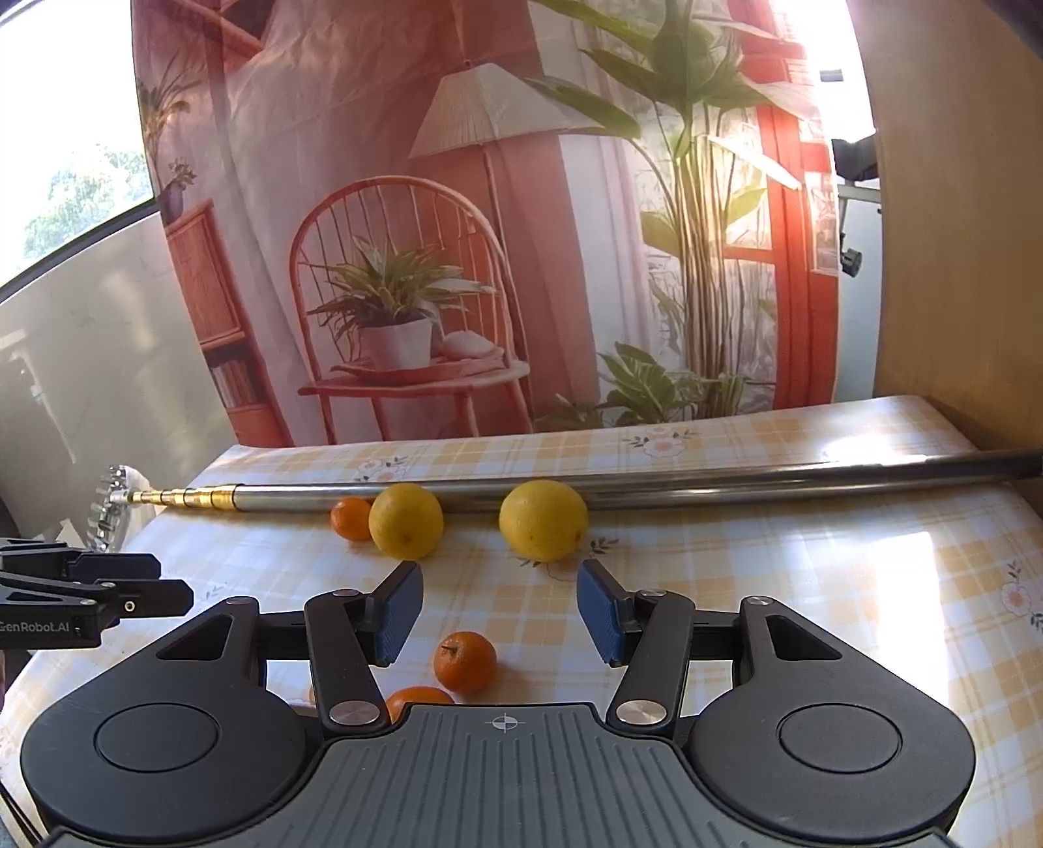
One person says the orange at column 465, row 657 is left of the long metal pole at column 624, row 490 in the camera view; another says right. Which word did the mistaken person use: right or left?
right
If you index the photo as a matrix with rows counted from the top, does the orange at column 465, row 657 sit in an earlier row than the long metal pole at column 624, row 490?
no
After rotating this photo by 180 degrees, is the long metal pole at column 624, row 490 to the left or right of the orange at column 465, row 657?
left
If the robot collected items in top-down order as shown in the photo, which of the orange at column 465, row 657 or the long metal pole at column 624, row 490 would be collected later?
the orange
